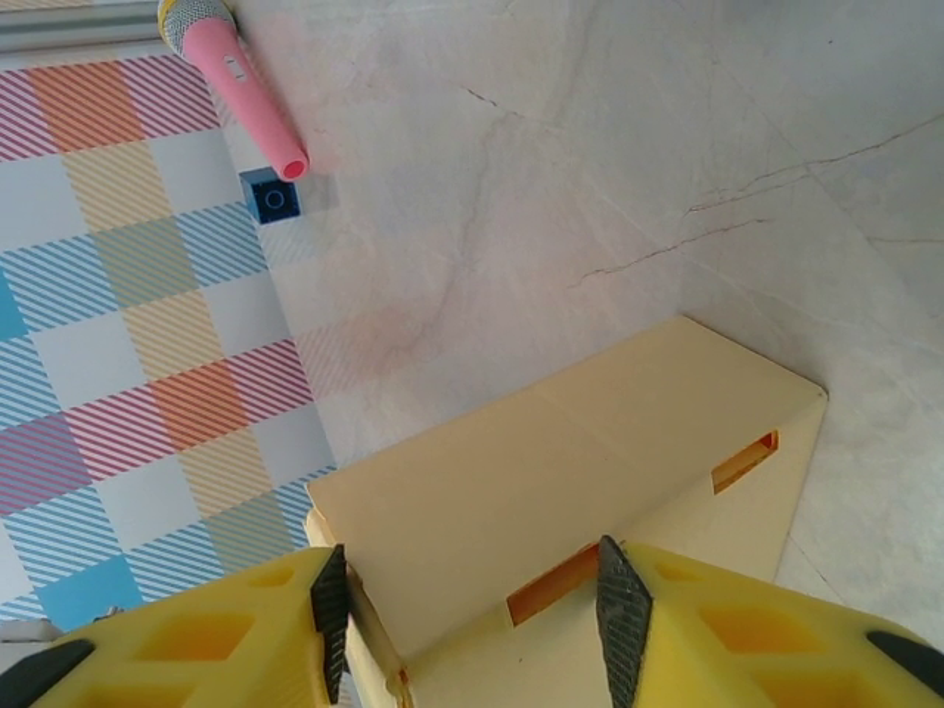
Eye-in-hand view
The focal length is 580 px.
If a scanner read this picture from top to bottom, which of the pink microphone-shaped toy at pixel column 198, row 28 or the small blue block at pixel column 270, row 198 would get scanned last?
the small blue block
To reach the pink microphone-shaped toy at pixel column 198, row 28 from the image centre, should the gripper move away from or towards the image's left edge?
towards
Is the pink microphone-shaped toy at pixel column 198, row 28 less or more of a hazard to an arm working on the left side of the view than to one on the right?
more
